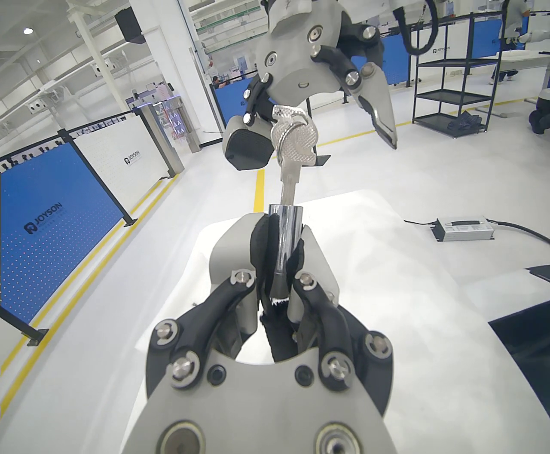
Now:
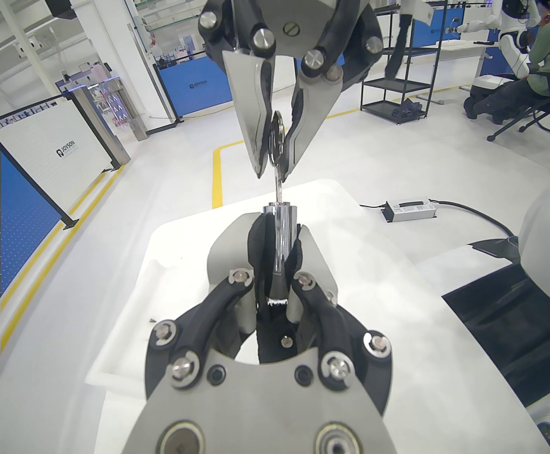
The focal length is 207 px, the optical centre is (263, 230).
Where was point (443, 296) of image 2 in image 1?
[490, 322]
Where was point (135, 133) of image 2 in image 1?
[190, 146]
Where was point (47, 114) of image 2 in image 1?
[118, 127]
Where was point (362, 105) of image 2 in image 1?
[415, 117]
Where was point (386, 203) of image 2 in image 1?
[436, 221]
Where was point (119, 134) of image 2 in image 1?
[176, 146]
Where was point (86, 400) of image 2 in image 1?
[125, 378]
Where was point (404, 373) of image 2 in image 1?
[430, 384]
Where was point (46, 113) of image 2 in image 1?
[116, 126]
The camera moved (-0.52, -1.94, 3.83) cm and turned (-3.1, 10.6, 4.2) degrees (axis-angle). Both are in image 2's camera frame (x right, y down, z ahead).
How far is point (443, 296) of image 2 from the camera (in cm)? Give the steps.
Match in image 1: (490, 322)
Lens distortion: too large to triangulate
Estimated depth ≈ 57.8 cm
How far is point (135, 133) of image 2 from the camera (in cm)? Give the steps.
Match in image 1: (190, 146)
Lens distortion: small
With the camera's turn undone = (190, 146) rotated by (3.1, -10.6, -4.2) degrees = (133, 132)
Parallax in x = 133 − 135 = -2 px, too small to triangulate
Estimated depth ≈ 420.4 cm
